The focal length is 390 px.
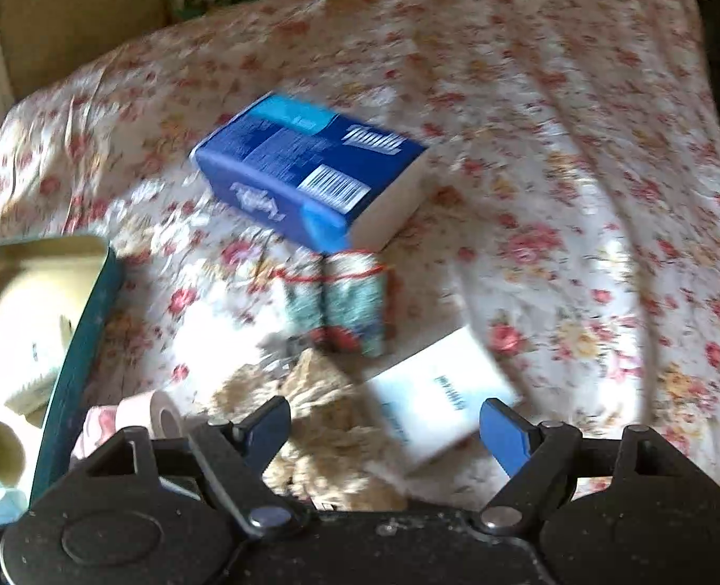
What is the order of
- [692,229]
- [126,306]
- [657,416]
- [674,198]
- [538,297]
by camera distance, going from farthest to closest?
[674,198]
[692,229]
[126,306]
[538,297]
[657,416]

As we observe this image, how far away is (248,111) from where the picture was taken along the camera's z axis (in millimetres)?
276

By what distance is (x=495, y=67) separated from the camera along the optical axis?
1.461ft

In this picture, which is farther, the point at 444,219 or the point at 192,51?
the point at 192,51

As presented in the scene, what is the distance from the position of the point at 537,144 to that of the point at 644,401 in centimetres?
27.1

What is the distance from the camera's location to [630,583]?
0.106ft

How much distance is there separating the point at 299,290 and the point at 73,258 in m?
0.230

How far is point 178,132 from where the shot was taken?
338mm

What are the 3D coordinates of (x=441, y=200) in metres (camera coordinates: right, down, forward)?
(0.059, -0.068, 0.281)

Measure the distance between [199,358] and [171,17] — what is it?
0.665m

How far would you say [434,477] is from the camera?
177 mm

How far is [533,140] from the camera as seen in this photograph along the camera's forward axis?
0.347 meters

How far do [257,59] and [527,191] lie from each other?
13.44 inches

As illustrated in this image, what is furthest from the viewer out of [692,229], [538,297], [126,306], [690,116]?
[690,116]

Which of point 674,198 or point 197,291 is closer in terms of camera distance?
point 197,291

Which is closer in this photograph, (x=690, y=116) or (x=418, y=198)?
(x=418, y=198)

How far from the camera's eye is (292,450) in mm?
144

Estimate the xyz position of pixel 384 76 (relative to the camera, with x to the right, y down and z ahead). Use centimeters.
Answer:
(2.5, -25.4, 41.5)

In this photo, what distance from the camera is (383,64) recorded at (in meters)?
0.430

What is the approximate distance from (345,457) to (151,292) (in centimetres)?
19.4

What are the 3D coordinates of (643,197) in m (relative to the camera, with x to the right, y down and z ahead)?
(0.268, -0.094, 0.299)

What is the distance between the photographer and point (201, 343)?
0.235m

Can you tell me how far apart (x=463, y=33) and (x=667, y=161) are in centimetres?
34.6
